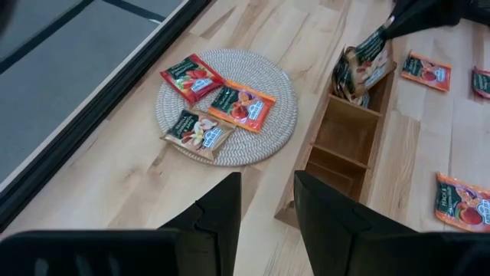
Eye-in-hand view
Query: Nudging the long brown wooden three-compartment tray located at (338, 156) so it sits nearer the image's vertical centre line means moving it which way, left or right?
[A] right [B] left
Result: [B] left
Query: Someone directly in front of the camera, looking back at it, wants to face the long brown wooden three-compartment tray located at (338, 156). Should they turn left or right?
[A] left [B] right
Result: [A] left
